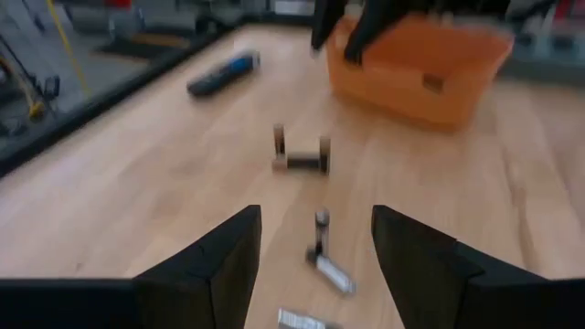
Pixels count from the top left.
- Is the light batteries at pixel (331, 272) left or right of the robot hand?
- Right
- Moving forward 20 cm along where it's aimed, does the hand stay short of the light batteries at pixel (331, 272)?
- No
